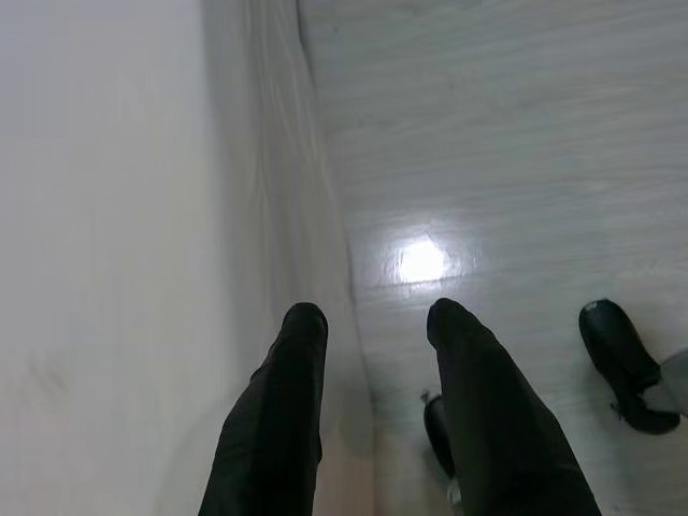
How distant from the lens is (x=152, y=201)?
0.974 feet

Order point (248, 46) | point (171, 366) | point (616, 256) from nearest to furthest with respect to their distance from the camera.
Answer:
1. point (171, 366)
2. point (248, 46)
3. point (616, 256)

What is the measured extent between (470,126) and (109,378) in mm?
644

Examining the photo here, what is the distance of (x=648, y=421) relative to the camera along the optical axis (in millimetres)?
598

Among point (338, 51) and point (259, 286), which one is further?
point (338, 51)

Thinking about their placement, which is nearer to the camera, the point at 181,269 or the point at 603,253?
the point at 181,269

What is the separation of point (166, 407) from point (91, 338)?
6.9cm

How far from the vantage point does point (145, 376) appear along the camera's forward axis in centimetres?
28.3

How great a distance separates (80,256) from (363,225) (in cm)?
47.4

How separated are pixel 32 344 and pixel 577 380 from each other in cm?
67.0

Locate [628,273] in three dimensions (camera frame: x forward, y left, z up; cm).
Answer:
(65.4, -42.0, -2.1)

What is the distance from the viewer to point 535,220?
681 millimetres

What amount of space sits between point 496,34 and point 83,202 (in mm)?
755

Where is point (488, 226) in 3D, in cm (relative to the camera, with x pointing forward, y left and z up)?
(69.3, -22.3, 5.3)

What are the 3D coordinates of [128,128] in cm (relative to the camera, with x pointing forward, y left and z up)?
(30.5, 15.3, 9.2)

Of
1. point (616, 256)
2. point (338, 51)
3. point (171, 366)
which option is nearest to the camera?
point (171, 366)

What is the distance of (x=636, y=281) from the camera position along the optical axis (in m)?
0.652

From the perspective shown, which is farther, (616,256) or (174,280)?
(616,256)

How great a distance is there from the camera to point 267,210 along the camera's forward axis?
13.68 inches

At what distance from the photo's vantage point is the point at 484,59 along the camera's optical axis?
2.522ft

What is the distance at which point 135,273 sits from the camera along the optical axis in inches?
11.48

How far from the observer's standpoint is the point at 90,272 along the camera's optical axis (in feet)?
0.967

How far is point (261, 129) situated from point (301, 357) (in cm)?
31.9
